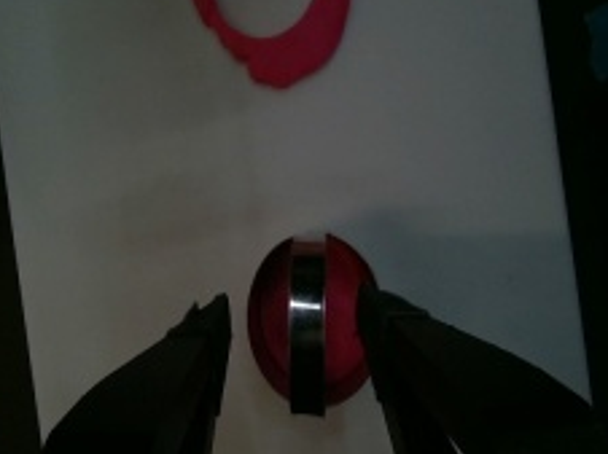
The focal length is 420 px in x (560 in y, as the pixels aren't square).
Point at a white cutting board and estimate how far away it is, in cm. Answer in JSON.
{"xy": [149, 175], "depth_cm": 21.1}
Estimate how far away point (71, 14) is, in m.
0.21
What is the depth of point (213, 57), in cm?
20.7
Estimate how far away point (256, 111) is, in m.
0.20
